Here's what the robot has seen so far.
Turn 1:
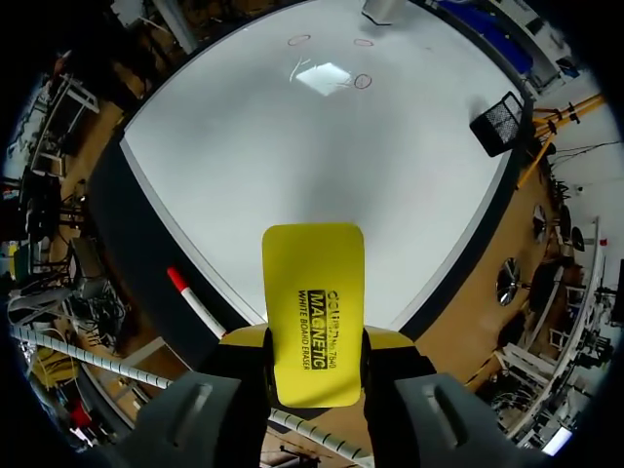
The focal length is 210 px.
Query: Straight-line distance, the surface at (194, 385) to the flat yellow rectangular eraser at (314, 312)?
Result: 63mm
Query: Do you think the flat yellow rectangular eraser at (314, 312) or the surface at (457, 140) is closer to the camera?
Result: the flat yellow rectangular eraser at (314, 312)
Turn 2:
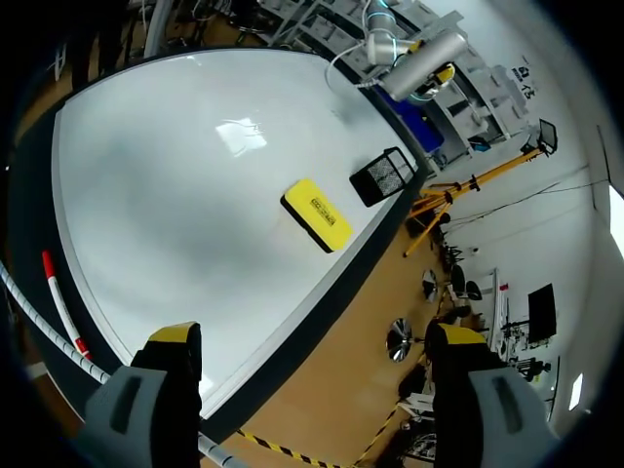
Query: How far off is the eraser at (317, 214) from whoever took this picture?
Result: 281mm
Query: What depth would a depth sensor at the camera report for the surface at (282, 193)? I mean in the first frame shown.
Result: 236mm
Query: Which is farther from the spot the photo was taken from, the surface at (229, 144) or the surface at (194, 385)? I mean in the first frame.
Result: the surface at (229, 144)
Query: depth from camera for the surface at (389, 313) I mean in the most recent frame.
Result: 1474mm
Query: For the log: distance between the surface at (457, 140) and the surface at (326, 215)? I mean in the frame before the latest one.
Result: 247mm
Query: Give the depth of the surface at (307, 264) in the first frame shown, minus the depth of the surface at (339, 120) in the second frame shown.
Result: -354mm
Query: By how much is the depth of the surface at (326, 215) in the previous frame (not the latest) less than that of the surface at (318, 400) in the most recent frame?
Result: 707mm
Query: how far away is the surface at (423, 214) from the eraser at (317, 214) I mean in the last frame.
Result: 1996mm
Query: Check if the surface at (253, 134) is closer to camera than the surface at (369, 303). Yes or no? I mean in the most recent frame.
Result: yes
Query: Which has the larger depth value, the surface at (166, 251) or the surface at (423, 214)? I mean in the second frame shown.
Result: the surface at (423, 214)
